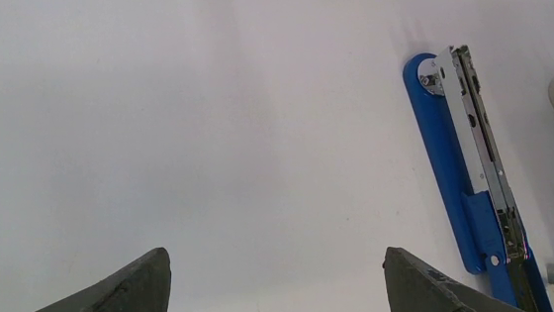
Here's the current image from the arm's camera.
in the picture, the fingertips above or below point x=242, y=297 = above
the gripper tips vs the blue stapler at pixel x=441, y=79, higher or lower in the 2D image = lower
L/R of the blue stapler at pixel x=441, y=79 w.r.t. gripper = right
